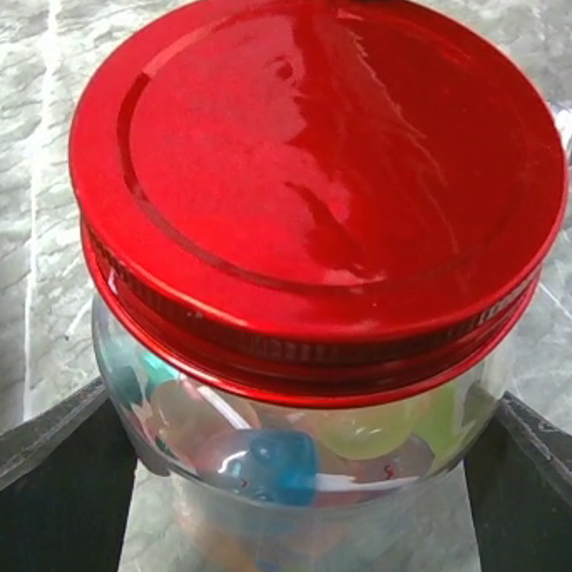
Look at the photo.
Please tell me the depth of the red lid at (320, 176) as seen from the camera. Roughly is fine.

8 centimetres

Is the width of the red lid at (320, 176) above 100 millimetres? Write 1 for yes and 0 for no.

0

